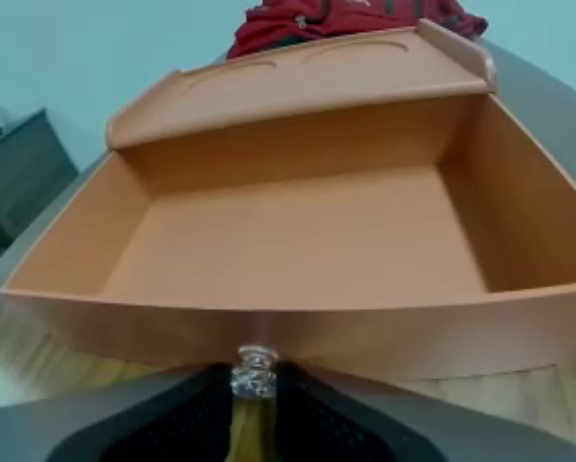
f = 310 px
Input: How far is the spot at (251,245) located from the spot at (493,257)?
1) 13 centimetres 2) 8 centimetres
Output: 1)
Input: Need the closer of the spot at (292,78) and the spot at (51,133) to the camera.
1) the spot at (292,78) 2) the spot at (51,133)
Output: 1)
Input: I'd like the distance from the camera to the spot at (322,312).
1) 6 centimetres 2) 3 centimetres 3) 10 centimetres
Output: 3)
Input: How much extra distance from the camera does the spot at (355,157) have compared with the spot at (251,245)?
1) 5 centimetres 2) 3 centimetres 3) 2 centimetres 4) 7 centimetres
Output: 2)
